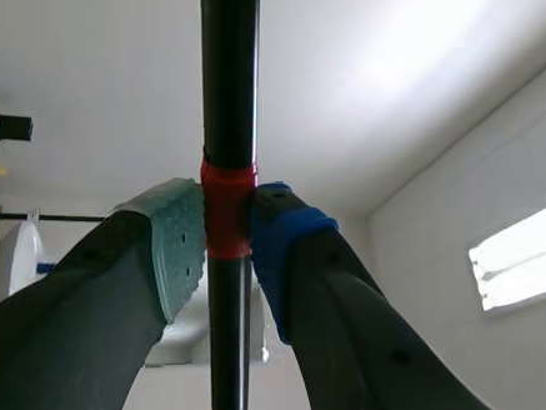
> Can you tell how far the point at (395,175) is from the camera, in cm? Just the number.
252.9
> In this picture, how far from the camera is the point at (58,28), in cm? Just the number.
143.2
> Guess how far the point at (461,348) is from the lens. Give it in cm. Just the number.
212.2
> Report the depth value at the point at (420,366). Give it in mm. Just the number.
64
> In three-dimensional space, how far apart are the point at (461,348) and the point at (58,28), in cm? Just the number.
197.6
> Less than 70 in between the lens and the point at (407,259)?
no
